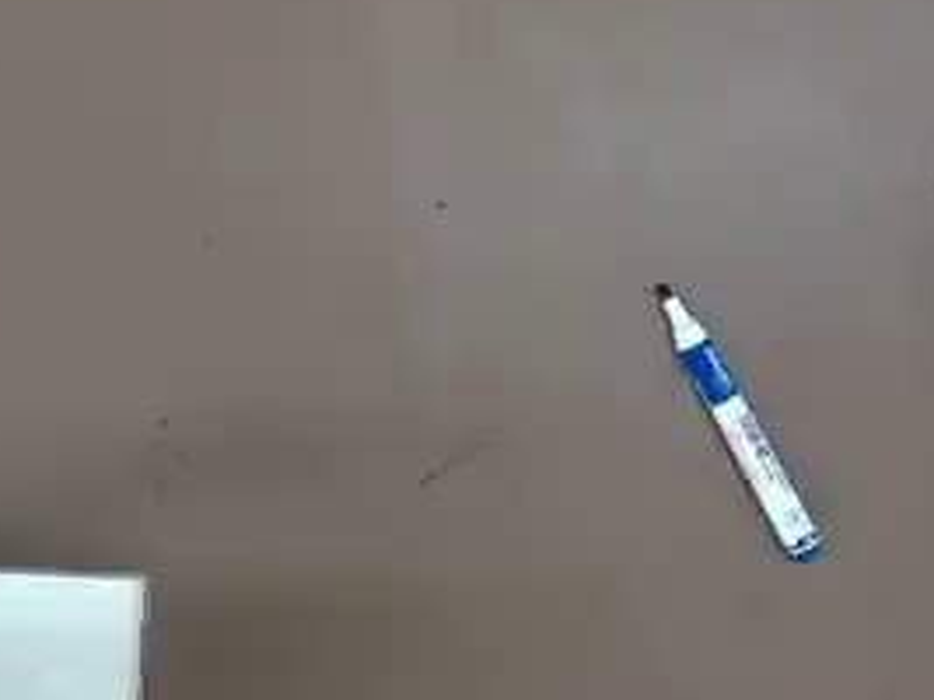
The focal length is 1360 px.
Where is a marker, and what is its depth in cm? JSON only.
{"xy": [708, 372], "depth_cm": 59.6}
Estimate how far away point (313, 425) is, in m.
0.60
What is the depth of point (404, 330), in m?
0.60
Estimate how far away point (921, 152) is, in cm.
60.8
